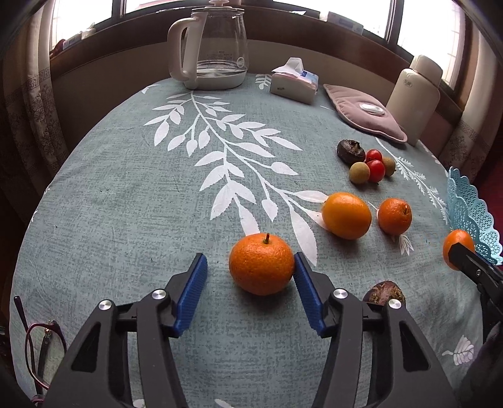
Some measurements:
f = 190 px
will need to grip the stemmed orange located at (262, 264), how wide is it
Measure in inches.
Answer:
Approx. 1.5 in
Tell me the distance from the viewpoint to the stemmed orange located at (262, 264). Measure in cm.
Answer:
Approx. 10.1 cm
